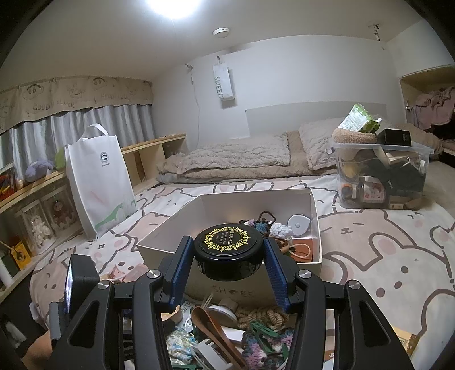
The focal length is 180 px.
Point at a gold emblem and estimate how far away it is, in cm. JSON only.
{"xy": [228, 236], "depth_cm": 11.7}
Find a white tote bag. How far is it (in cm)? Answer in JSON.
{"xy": [97, 174], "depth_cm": 51.5}
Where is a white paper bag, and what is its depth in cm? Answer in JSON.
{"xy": [225, 91], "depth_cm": 110.3}
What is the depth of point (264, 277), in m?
0.195
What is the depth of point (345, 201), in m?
0.468
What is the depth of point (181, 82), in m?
1.241
